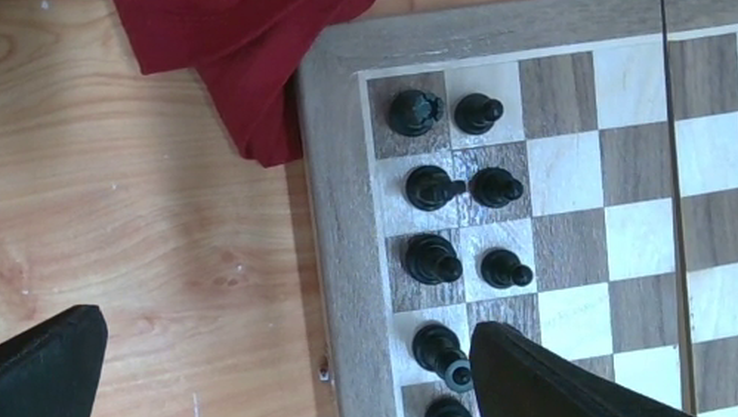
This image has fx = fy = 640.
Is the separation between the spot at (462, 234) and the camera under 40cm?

Yep.

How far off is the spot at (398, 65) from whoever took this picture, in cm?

Approximately 25.1cm.

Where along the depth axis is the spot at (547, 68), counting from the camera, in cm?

Approximately 26.1cm.

